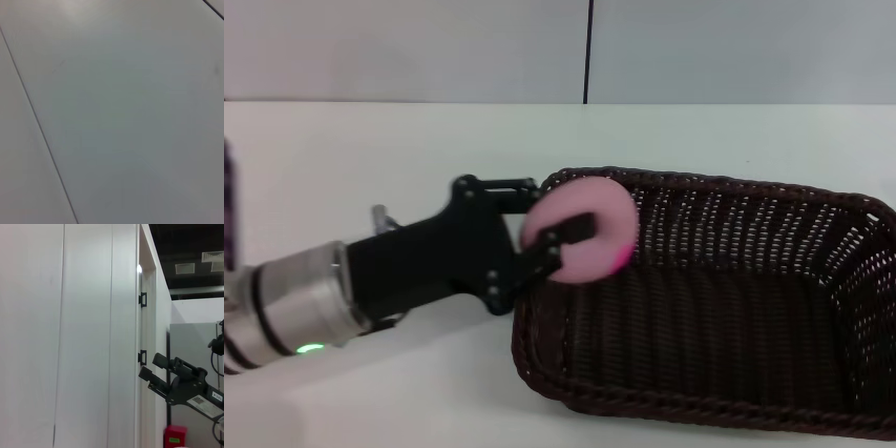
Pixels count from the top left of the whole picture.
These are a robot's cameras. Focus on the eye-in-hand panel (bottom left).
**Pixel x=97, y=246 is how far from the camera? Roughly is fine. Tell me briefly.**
About 622 mm from the camera.

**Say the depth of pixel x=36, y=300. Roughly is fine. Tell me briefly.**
Somewhere near 411 mm.

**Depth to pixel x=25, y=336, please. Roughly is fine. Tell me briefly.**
Estimated at 388 mm.

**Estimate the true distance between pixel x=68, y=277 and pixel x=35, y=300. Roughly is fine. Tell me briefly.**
approx 108 mm

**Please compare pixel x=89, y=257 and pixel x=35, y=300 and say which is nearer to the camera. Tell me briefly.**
Pixel x=35, y=300, I think.

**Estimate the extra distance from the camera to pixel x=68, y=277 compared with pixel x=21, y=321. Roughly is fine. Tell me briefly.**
121 mm, approximately.

